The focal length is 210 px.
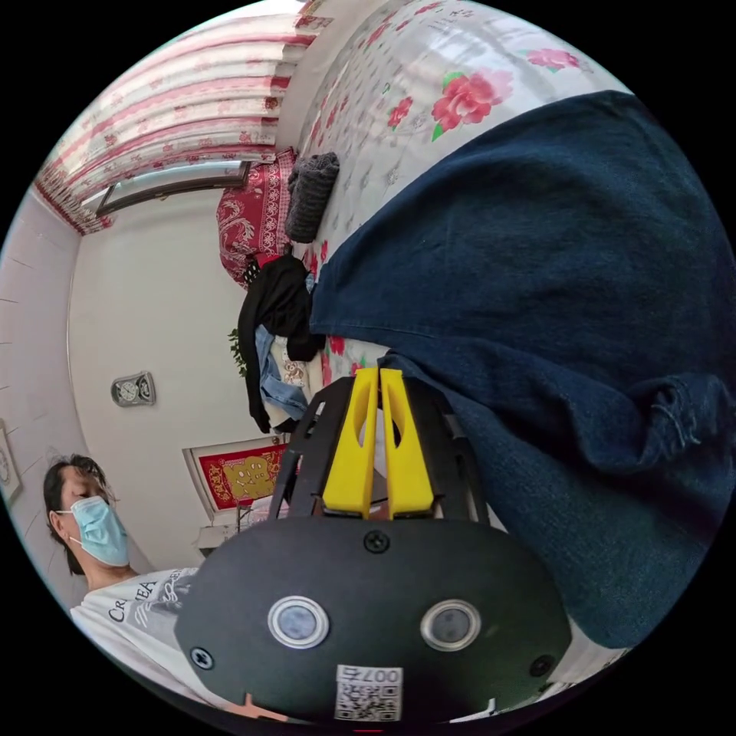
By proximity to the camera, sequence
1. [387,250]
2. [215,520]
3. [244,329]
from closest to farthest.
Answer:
[387,250] < [244,329] < [215,520]

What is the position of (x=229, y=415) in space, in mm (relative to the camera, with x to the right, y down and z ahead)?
(-1344, 371, 1800)

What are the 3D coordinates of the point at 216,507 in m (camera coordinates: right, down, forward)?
(-1.745, 1.491, 1.819)

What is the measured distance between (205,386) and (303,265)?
1.59 m

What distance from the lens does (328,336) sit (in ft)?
2.25

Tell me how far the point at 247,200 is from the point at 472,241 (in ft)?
6.17

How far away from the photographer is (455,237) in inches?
7.80

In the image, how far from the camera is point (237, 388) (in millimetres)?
1814

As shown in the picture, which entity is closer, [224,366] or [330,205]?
[330,205]

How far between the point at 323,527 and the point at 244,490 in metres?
2.64

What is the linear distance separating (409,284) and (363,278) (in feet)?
0.47

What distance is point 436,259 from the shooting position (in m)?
0.23

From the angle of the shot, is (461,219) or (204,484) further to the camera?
(204,484)

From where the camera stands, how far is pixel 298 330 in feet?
2.45

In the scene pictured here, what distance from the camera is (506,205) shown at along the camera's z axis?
13.6 cm

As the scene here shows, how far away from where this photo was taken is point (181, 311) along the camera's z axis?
1.49 meters

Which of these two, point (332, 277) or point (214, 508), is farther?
point (214, 508)

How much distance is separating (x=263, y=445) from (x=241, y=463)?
1.066 ft

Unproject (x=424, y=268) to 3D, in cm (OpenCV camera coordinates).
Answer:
(7.2, -14.0, 25.5)

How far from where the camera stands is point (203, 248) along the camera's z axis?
1493 millimetres

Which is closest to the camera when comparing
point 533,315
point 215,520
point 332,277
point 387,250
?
point 533,315

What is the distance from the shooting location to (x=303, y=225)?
2.152 ft

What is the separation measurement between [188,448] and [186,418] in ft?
1.16
